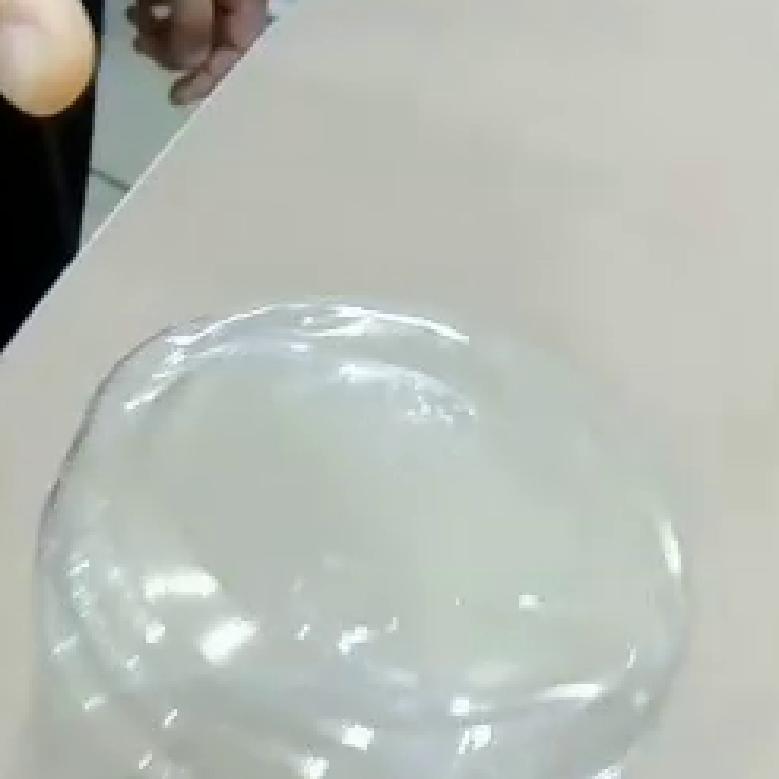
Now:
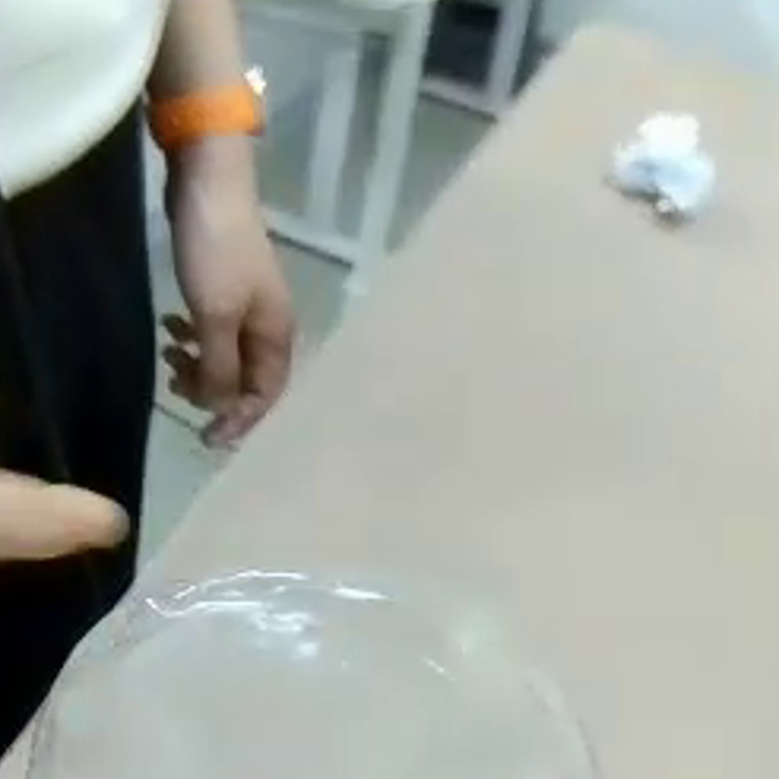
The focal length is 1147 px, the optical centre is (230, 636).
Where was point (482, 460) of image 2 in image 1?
[522, 74]
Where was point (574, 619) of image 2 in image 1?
[651, 226]
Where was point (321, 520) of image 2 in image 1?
[354, 118]
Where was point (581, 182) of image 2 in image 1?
out of view
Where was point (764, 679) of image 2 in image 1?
out of view
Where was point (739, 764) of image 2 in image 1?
out of view
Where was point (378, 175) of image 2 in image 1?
out of view
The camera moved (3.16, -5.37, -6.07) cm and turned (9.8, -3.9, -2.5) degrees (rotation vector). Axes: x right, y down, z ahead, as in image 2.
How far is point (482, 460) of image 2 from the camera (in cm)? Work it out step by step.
Same point in image 1: (522, 74)
Lens distortion: too large to triangulate
Depth by eye ≈ 41.1 cm
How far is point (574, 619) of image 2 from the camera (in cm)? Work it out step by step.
Same point in image 1: (651, 226)
Lens distortion: too large to triangulate
Depth by eye ≈ 36.5 cm
